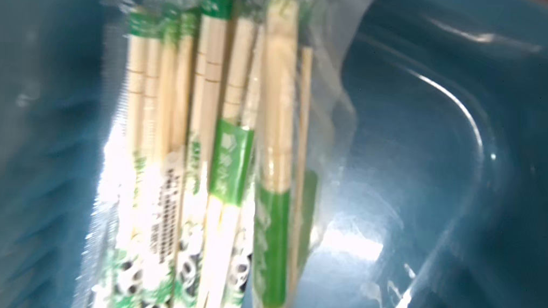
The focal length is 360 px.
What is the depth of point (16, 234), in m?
0.114
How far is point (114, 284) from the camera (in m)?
0.136
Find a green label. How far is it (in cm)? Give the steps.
Location: (235, 138)
Edges: (223, 202), (236, 125)
Apparent span = √((236 − 223)² + (202 − 125)²) = 78 px
Physical span ≈ 2.7 cm
Distance from the camera = focal length × physical span / apparent span = 360 × 2.7 / 78 = 12.5 cm
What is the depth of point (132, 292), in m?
0.136
